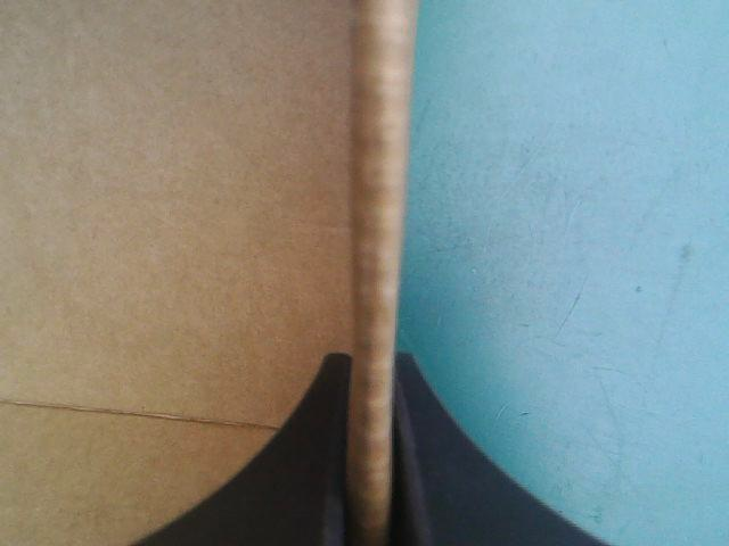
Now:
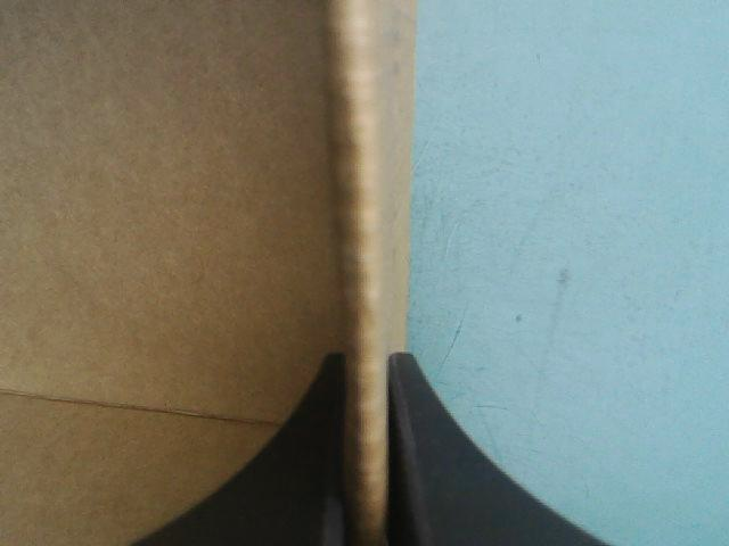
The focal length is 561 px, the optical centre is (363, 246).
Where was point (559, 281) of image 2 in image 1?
[681, 256]
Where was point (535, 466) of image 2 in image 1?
[650, 428]
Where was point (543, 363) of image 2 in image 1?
[662, 332]
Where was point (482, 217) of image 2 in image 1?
[604, 194]
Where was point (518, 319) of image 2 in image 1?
[638, 289]
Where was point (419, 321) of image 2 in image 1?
[539, 287]
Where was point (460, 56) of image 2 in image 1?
[587, 44]
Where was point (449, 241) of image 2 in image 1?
[570, 215]
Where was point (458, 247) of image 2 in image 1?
[579, 221]
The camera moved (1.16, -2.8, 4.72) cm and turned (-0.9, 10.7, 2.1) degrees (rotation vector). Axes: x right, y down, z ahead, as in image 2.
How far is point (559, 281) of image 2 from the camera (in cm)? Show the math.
In image 1: (681, 256)
Lens distortion: small
With the camera's turn undone = (681, 256) rotated by (0.9, -10.7, -2.1) degrees = (554, 238)
Parallax in y = 238 - 281 = -43 px
Pixels from centre = 238 - 246 = -8 px
Depth = (focal length * move down - pixels from centre * move ahead) / parallax = (561 * (-2.8) - (-8) * 4.72) / (-43) = (-1570.8 - (-37.76)) / (-43) = -1533.04 / (-43) = 35.7 cm
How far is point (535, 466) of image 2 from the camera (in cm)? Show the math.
In image 1: (650, 428)
Lens distortion: small
With the camera's turn undone = (650, 428) rotated by (0.9, -10.7, -2.1) degrees = (533, 397)
Parallax in y = 397 - 466 = -69 px
Pixels from centre = 397 - 246 = 151 px
Depth = (focal length * move down - pixels from centre * move ahead) / parallax = (561 * (-2.8) - 151 * 4.72) / (-69) = (-1570.8 - 712.72) / (-69) = -2283.52 / (-69) = 33.1 cm
